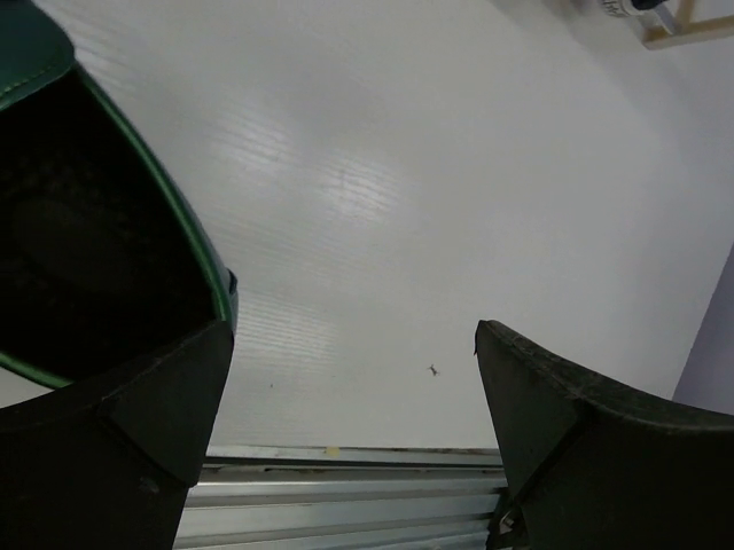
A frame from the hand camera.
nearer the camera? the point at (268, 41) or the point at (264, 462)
The point at (268, 41)

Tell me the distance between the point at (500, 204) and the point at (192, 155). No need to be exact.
24 cm

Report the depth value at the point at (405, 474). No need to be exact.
39 cm

